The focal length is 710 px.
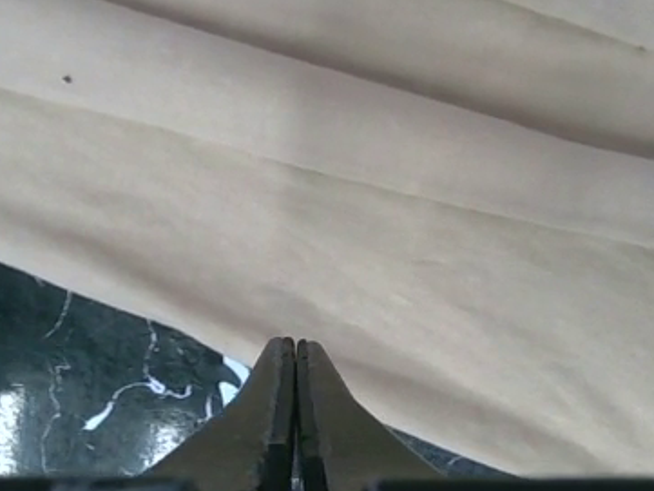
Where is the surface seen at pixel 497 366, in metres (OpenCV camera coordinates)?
(0.050, 0.036, 0.209)

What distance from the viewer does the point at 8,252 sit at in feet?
0.77

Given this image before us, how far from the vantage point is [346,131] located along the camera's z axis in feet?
0.64

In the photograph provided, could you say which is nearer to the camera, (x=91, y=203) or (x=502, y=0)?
(x=502, y=0)

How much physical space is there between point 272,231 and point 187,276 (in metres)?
0.03

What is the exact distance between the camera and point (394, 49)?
18.4 centimetres

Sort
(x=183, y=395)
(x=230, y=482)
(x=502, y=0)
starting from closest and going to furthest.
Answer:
(x=230, y=482), (x=502, y=0), (x=183, y=395)

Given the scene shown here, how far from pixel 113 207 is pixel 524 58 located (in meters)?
0.13

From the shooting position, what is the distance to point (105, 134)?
21.1cm

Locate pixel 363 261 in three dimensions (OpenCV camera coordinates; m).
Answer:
(0.010, 0.005, 0.207)

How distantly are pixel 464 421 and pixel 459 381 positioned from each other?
0.046 ft

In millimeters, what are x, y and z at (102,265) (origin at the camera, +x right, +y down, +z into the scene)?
(-72, 6, 226)

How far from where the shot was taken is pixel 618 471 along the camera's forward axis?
0.694 ft

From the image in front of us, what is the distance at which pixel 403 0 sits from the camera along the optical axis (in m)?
0.18

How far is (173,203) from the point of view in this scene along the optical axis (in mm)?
214

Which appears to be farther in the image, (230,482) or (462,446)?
(462,446)

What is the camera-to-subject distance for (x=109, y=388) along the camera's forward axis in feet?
0.82

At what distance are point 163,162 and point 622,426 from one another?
0.15m

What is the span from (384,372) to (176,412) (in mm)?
78

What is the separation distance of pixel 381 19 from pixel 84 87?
0.294 ft

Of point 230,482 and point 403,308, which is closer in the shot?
point 230,482

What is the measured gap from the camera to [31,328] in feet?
0.81

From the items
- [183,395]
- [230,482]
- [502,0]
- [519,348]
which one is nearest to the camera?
[230,482]
